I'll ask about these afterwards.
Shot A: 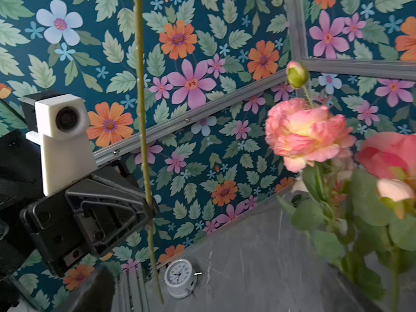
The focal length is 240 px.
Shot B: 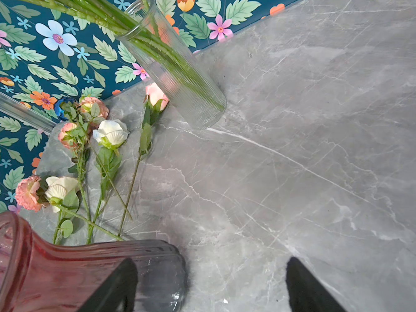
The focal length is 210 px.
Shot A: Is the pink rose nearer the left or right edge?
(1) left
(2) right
(2) right
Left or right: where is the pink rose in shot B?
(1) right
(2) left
(2) left
